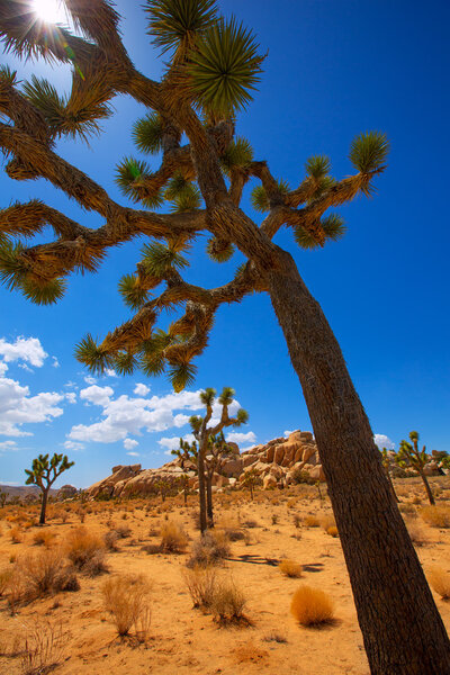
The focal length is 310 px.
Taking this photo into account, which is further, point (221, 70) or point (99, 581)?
point (99, 581)

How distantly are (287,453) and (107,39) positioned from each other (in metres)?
39.4

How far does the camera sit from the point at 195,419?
14.1 metres

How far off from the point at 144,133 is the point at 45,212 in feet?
8.27

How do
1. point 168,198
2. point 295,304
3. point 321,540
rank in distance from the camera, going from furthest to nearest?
point 321,540 → point 168,198 → point 295,304

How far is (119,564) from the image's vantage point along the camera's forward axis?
293 inches

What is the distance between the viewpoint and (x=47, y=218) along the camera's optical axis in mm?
3979

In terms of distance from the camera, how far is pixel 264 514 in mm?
15875

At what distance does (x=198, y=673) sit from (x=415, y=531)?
811 centimetres

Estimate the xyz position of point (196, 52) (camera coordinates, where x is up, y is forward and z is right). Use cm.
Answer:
(261, 282, -26)

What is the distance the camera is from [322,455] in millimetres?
2252

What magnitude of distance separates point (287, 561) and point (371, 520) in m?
5.86

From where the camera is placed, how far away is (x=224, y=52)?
2701 mm

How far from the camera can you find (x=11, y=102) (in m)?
3.39

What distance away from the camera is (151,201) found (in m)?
5.77

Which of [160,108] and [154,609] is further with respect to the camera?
[154,609]

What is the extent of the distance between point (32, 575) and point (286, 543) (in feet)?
23.8

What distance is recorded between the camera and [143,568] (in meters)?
7.09

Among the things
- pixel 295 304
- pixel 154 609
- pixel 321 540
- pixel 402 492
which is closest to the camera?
pixel 295 304

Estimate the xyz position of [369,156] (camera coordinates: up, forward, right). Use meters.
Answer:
(2.43, 4.16, 1.95)

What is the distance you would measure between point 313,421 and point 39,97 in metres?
5.12

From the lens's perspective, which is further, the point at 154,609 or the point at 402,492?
the point at 402,492

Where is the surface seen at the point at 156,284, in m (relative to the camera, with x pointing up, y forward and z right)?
(0.90, 5.22, -1.15)
